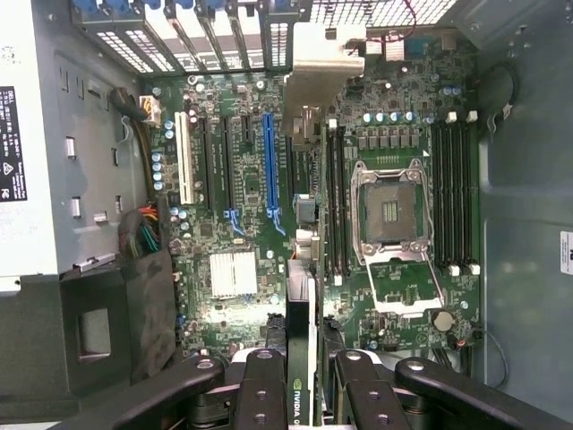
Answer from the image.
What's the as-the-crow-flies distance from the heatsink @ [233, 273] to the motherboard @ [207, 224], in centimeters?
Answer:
5.5 centimeters
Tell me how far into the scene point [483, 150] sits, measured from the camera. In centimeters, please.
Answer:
34.3 centimeters
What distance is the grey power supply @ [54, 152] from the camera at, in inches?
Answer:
8.2 inches
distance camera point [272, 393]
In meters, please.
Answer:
0.083 meters
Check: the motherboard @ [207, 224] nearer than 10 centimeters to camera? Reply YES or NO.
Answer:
NO
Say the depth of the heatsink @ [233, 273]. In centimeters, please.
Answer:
34.9 centimeters
